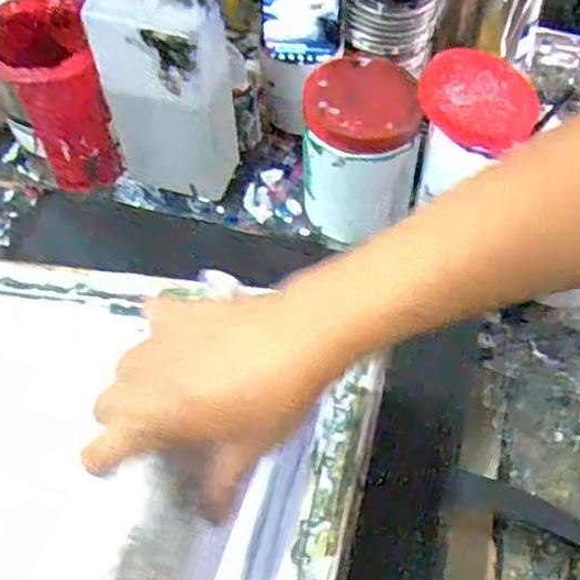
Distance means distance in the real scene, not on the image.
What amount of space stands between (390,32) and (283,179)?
181 mm

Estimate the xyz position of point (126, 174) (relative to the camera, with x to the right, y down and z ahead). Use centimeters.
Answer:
(-16.0, -11.5, 71.0)

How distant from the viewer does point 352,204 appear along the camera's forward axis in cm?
62.2

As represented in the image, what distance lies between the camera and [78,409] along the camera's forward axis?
55.5 cm

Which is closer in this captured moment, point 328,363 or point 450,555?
point 328,363

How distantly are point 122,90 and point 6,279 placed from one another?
7.25 inches

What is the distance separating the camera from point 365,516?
1.750ft

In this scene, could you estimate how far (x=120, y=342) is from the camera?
0.561m

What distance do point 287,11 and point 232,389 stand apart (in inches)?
18.20

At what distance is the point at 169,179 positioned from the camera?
0.693 metres

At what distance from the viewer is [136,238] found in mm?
698

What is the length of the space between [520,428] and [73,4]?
1.766 feet

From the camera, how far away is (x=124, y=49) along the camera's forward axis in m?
0.563

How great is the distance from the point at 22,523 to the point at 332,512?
246 millimetres

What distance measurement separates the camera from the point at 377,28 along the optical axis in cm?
68.0

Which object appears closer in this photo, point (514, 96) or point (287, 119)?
point (514, 96)

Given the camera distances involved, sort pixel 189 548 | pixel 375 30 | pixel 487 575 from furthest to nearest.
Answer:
pixel 375 30, pixel 487 575, pixel 189 548

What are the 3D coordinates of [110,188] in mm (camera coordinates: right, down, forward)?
(-176, -101, 711)

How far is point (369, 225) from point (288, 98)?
0.162 m

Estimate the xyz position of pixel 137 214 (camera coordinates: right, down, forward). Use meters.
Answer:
(-0.147, -0.074, 0.700)

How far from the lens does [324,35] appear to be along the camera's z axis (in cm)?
68.3

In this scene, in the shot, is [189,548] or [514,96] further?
[514,96]

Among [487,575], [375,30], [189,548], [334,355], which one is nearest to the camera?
[334,355]
